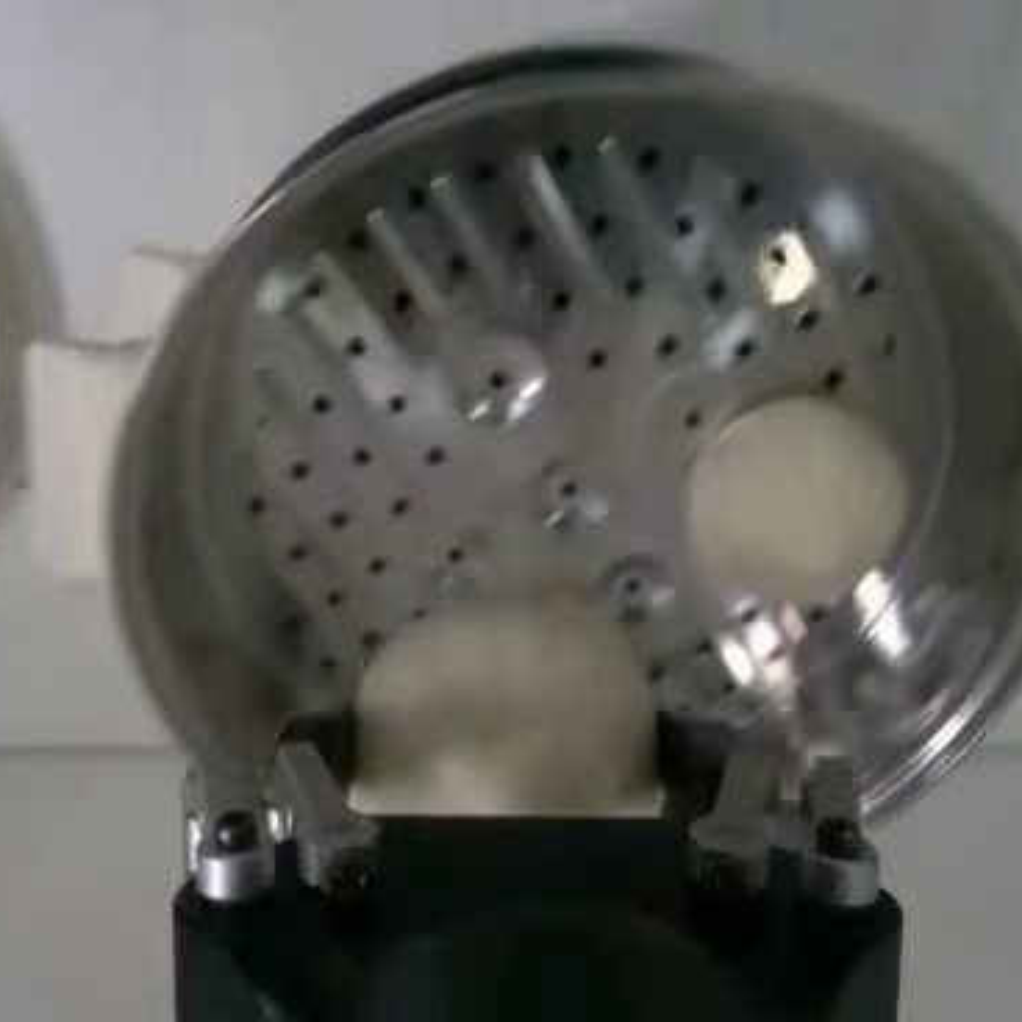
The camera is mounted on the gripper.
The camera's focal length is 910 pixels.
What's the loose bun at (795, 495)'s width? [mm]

76

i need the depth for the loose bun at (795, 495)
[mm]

312

